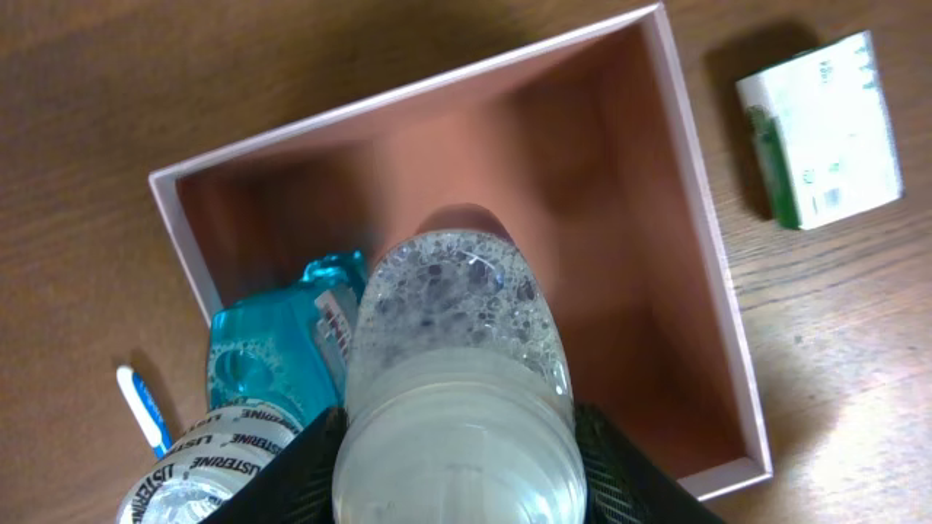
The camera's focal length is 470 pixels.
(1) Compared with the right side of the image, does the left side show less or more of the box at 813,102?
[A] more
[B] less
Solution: [B]
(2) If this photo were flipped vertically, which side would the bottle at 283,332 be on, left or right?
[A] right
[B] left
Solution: [B]
